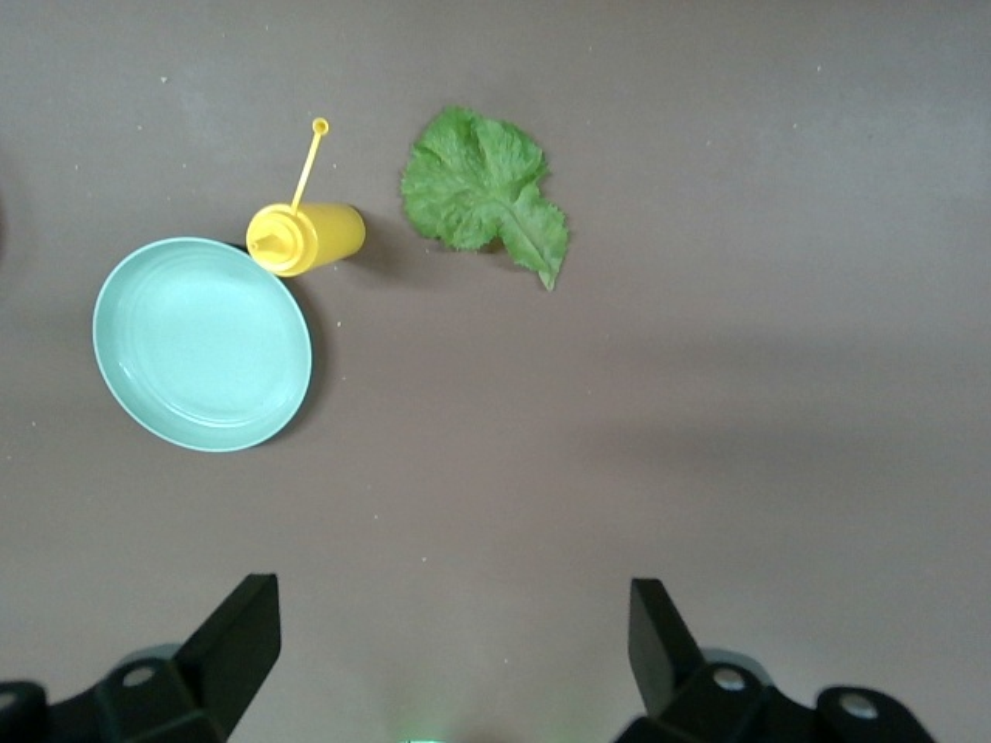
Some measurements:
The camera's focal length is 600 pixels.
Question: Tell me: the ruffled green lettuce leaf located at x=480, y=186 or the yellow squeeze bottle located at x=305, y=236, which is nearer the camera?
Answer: The yellow squeeze bottle.

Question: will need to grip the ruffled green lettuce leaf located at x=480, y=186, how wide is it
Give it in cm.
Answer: 14.4 cm.

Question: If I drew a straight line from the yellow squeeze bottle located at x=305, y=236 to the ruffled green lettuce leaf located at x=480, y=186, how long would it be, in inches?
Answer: 6.9 in.

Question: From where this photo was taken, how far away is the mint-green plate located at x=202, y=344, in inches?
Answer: 21.9 in.

